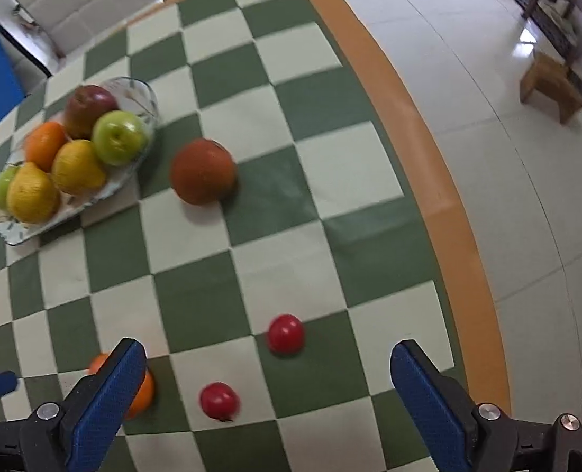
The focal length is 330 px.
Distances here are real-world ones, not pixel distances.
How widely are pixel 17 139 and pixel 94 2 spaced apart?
721mm

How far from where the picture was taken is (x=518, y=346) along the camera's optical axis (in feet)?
2.772

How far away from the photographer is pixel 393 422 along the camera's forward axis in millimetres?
229

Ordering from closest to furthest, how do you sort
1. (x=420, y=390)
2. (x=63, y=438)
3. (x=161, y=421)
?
(x=63, y=438)
(x=420, y=390)
(x=161, y=421)

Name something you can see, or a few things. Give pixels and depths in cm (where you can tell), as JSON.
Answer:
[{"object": "reddish-brown round fruit", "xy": [202, 178], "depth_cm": 24.5}, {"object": "dark red apple", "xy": [89, 104], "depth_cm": 26.8}, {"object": "glass platter", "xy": [139, 98]}, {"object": "green apple", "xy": [119, 137], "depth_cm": 25.4}]

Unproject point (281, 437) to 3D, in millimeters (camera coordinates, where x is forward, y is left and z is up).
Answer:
(238, 6, -170)

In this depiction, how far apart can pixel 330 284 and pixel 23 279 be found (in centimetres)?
37.0

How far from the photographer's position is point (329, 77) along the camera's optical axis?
0.301m

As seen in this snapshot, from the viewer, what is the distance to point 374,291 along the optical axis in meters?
0.255

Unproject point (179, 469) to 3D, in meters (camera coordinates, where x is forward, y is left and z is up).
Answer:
(0.239, 0.103, -0.223)

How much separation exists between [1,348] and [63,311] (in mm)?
160

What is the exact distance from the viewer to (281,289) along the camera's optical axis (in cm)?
26.4

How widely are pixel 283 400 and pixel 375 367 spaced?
0.265 ft

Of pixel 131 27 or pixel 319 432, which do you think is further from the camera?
pixel 131 27

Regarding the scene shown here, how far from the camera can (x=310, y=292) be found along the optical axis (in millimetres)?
261

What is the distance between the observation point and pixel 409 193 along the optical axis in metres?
0.267

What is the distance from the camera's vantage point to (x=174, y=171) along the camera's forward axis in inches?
9.85

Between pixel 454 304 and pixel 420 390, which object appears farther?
pixel 454 304
